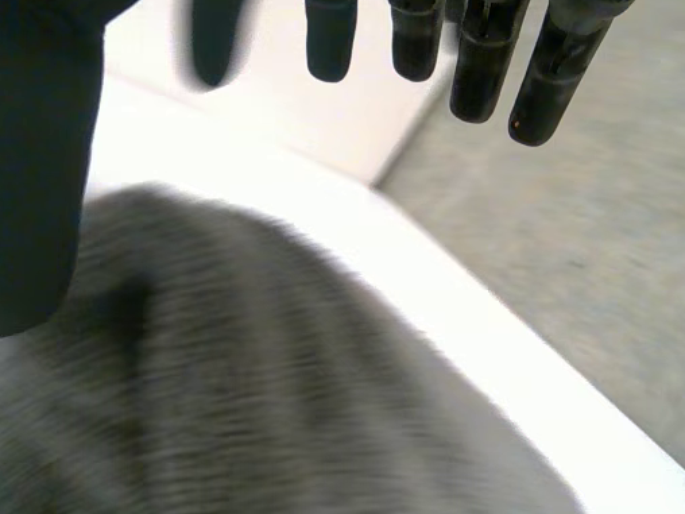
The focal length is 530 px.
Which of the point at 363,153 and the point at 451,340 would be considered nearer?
the point at 451,340

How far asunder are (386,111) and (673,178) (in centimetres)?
40.6

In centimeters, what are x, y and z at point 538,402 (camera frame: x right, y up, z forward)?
(19.7, -14.7, 54.3)

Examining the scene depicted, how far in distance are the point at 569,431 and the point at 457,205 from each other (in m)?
0.40

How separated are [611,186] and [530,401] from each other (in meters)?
0.31

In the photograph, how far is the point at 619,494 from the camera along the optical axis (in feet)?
1.53

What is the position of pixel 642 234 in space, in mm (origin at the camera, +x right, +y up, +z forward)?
(354, 27, 646)

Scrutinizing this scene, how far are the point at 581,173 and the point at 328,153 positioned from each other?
360mm

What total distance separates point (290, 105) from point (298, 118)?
0.02 metres

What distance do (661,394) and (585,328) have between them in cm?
10.7

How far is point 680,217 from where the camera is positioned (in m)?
0.62

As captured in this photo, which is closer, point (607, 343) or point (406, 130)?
point (607, 343)

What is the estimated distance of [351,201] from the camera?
2.586ft

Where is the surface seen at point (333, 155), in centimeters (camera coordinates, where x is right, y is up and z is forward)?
(-1.5, 15.9, 84.3)

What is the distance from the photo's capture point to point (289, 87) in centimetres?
73.2

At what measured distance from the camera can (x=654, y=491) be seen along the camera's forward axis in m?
0.50

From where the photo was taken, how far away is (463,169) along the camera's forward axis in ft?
2.75

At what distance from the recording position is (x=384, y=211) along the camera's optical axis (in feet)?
2.78

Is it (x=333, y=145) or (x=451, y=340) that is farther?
(x=333, y=145)

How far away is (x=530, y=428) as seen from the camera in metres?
0.49

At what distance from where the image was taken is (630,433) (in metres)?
0.59
